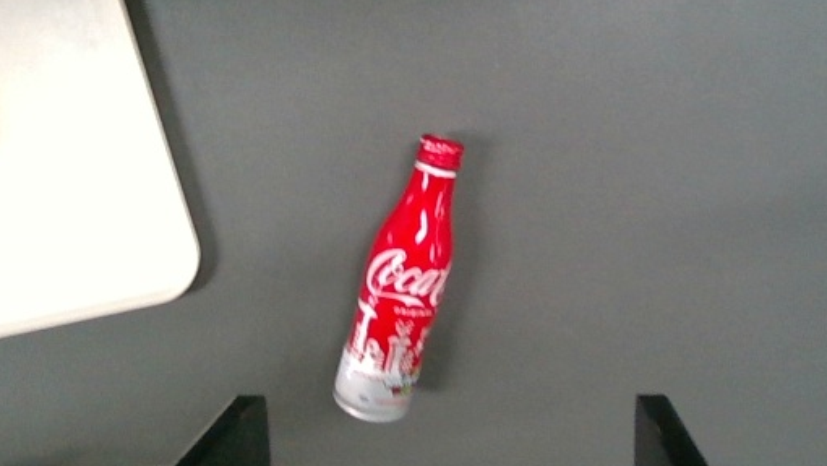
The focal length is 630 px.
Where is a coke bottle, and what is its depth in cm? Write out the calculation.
Location: (399, 283)
Edge pixels: (363, 421), (445, 139)
Size in the image = sqrt((445 - 363)^2 + (421 - 139)^2) = 294 px
Physical size ≈ 19.0 cm
Depth = focal length * physical size / size in the image = 630 * 19.0 / 294 = 40.7 cm
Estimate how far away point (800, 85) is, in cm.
42.1
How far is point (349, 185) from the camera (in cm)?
42.4
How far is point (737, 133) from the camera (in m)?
0.426
